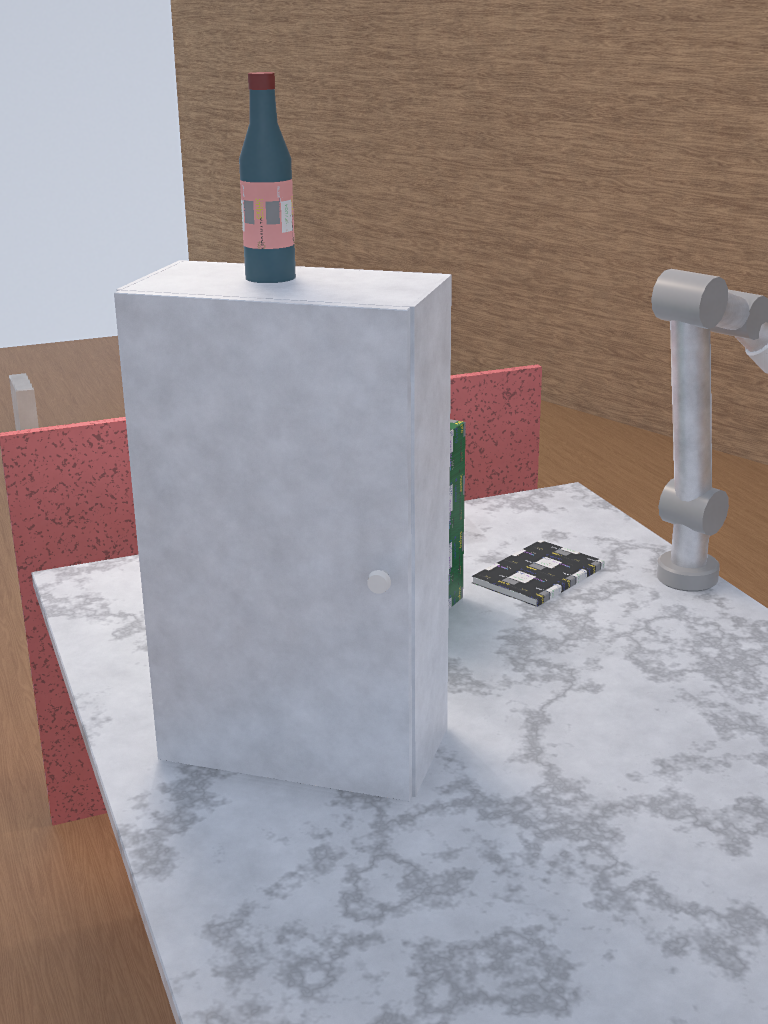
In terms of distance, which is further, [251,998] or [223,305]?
[223,305]

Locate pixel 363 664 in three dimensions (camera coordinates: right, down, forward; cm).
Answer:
(-2.5, 18.5, 153.6)

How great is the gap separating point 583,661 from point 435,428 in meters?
0.578

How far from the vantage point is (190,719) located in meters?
1.645

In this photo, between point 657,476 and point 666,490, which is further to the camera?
point 657,476

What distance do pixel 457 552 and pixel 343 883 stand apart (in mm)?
735

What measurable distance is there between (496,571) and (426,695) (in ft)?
1.997

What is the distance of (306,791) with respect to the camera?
5.314 feet

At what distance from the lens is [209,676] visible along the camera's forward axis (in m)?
1.610

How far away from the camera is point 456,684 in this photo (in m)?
1.863

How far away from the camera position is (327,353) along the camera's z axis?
1396mm

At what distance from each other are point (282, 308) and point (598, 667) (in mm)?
813

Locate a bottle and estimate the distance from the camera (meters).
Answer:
(266, 189), 1.438 meters

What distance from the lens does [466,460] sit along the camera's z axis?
2716 mm

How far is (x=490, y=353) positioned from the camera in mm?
5472

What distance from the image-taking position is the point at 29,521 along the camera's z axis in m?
2.403

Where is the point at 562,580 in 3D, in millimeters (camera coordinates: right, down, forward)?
(304, 116, 2151)

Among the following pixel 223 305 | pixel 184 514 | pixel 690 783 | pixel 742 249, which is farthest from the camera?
pixel 742 249
